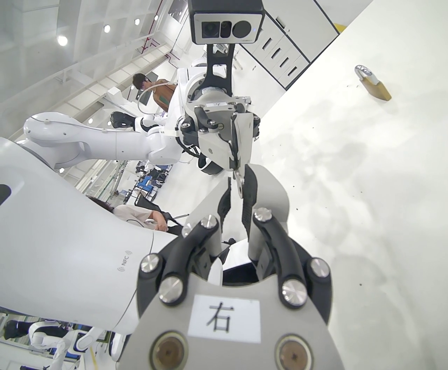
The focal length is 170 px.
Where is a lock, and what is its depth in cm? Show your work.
Location: (375, 86)
Edge pixels: (356, 65), (386, 101)
Size in pixels = sqrt((386 - 356)^2 + (101 - 65)^2) = 47 px
Actual size: about 6.8 cm
Depth = focal length * actual size / size in pixels = 170 * 6.8 / 47 = 24.6 cm
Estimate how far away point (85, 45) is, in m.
3.552
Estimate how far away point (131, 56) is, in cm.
519.2
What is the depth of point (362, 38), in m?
0.330
